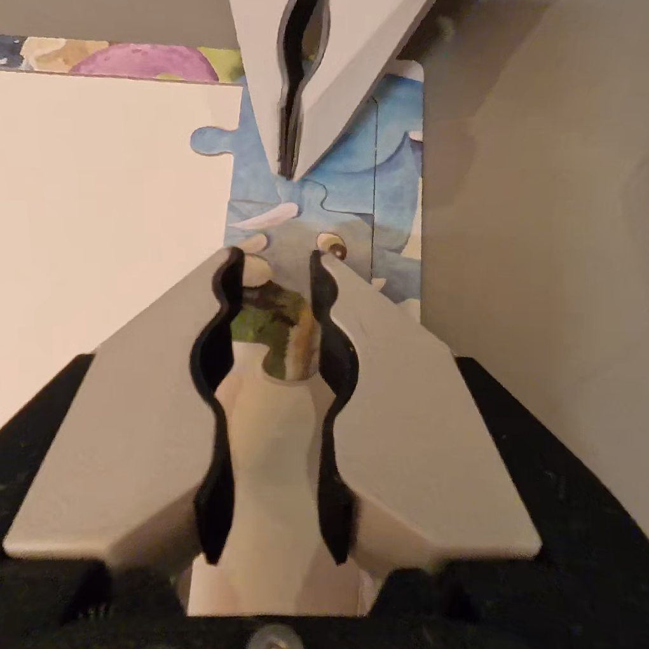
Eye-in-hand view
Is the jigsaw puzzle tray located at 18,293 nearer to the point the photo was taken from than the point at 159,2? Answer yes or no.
Yes.

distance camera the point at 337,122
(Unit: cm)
Approx. 14 centimetres.

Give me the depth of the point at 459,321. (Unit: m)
Approx. 0.16 metres.

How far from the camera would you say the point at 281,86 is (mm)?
Approx. 137 millimetres.

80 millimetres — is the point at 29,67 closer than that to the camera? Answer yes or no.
No.

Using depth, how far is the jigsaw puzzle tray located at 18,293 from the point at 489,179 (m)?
Approx. 0.16 metres.

